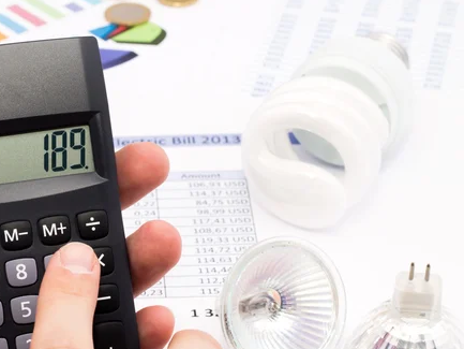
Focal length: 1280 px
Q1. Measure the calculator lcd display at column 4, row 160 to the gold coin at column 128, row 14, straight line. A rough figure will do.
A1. 18 centimetres

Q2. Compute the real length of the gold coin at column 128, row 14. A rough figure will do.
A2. 2 centimetres

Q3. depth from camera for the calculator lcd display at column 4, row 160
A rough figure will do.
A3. 42 centimetres

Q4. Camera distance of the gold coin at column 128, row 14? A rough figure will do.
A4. 57 centimetres

